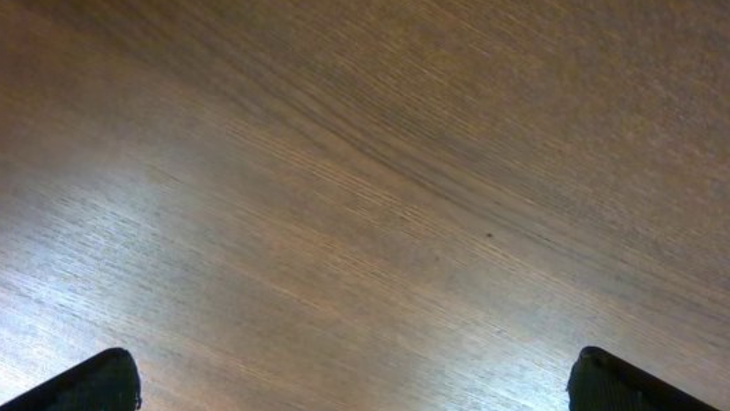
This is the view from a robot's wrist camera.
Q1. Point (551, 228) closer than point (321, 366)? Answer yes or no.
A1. yes

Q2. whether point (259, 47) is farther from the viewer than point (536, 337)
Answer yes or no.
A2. no

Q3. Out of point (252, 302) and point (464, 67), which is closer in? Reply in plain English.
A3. Looking at point (252, 302) and point (464, 67), what sits nearer the lens is point (464, 67).

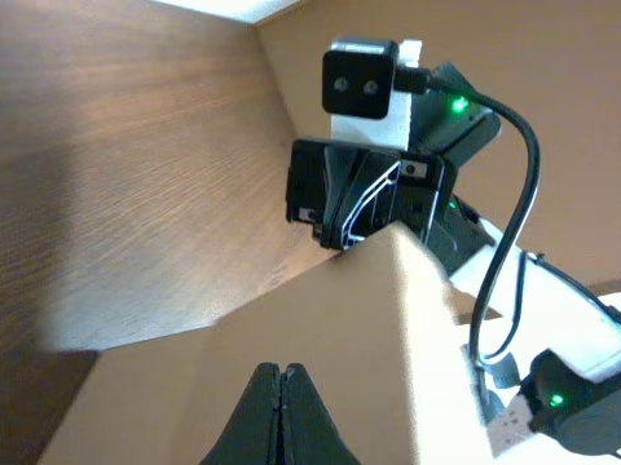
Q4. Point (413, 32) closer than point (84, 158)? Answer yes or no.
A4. no

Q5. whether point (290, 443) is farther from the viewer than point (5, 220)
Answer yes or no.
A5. no

